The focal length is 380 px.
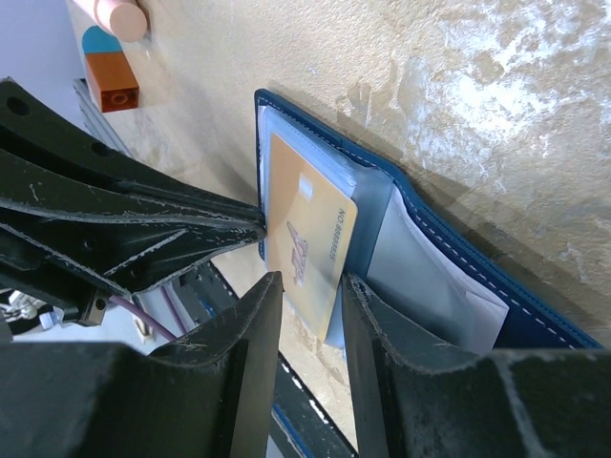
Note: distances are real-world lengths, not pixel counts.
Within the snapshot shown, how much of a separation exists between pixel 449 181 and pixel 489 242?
2.1cm

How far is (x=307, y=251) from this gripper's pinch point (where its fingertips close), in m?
0.015

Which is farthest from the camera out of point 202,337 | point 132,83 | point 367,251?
point 132,83

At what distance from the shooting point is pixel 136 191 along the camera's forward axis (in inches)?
6.59

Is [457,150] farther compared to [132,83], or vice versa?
[132,83]

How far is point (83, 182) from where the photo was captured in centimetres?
16.2

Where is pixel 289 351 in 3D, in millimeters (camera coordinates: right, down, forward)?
(-16, 78, 250)

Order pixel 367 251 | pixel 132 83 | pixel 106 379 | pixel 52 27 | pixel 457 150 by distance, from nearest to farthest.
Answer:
pixel 106 379, pixel 457 150, pixel 367 251, pixel 132 83, pixel 52 27

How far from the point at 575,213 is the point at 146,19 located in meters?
0.287

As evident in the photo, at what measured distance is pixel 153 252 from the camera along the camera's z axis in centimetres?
19.1

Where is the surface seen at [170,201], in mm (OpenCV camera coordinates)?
(-65, -15, 171)

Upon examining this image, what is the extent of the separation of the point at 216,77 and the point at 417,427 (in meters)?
0.203

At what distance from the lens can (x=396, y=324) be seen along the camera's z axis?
0.296ft

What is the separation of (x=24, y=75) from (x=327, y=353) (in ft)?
1.921

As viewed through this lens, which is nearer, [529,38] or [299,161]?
[529,38]

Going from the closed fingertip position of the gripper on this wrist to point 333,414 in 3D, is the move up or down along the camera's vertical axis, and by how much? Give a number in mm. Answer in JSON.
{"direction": "down", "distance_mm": 91}

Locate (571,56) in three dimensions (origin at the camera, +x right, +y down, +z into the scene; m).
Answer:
(0.054, -0.037, 0.077)

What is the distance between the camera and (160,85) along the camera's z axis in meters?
0.280

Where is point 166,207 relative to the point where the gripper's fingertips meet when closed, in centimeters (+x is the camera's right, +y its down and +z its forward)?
(-6.4, -3.0, 1.9)

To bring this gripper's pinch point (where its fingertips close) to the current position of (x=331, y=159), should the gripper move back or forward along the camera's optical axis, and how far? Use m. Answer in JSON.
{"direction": "back", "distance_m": 0.021}

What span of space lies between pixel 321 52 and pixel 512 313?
106 mm

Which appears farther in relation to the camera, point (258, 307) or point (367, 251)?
point (367, 251)

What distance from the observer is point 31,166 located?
0.470 feet

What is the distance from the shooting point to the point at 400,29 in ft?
0.351

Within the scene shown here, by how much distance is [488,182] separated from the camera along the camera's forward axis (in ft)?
0.331

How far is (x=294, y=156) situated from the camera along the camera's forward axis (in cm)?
14.6

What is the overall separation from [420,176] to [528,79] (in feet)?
0.132
